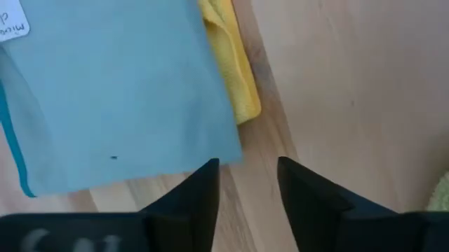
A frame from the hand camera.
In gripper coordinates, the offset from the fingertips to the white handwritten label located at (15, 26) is 0.154 meters left, 0.068 meters up and 0.071 meters forward.
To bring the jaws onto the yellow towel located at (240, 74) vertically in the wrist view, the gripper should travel 0.041 meters up.
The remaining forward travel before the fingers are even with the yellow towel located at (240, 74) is 0.029 meters.
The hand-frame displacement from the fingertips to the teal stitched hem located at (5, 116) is 0.175 meters left, 0.006 meters up and 0.064 meters forward.
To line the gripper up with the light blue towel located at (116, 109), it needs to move 0.084 meters left.
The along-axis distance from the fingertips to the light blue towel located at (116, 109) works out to 0.050 meters.
